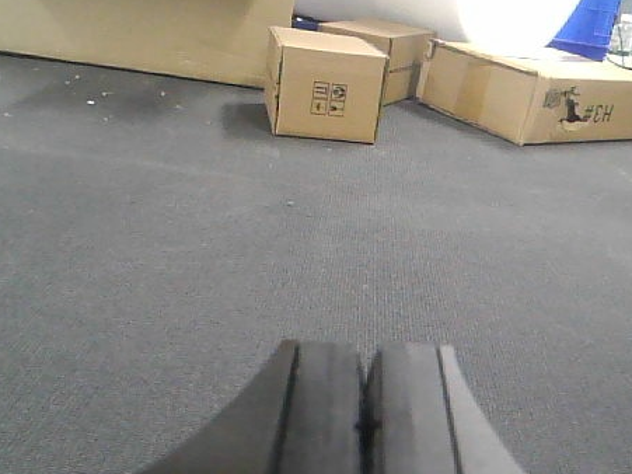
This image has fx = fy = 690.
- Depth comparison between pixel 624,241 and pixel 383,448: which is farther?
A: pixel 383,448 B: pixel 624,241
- B
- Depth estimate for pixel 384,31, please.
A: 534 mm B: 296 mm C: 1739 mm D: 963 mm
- D
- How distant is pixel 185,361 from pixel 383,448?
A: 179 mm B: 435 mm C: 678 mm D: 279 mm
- D
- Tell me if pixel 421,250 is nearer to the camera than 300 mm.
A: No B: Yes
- A
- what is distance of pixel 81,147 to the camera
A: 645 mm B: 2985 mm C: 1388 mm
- A
